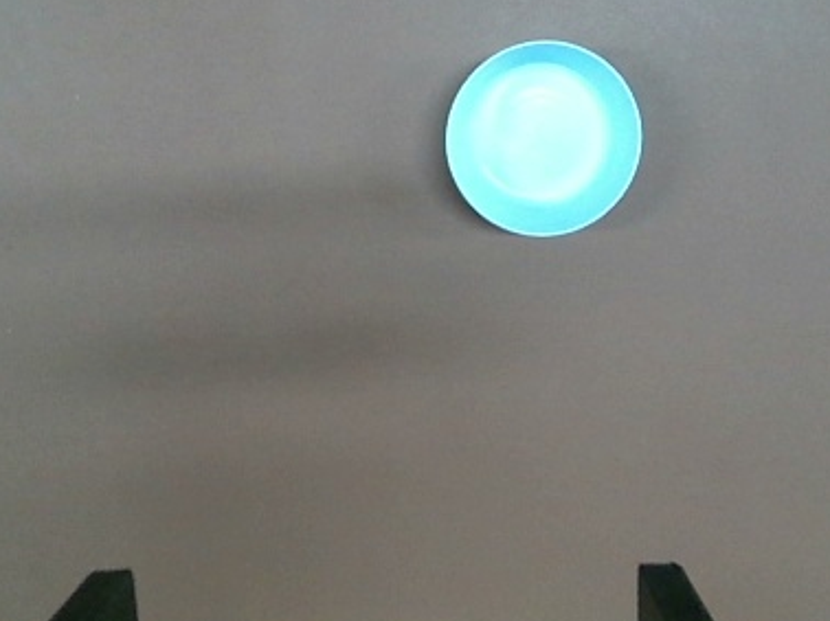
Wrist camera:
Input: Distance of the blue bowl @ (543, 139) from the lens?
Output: 55.8 centimetres
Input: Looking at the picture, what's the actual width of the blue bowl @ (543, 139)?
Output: 12.6 centimetres
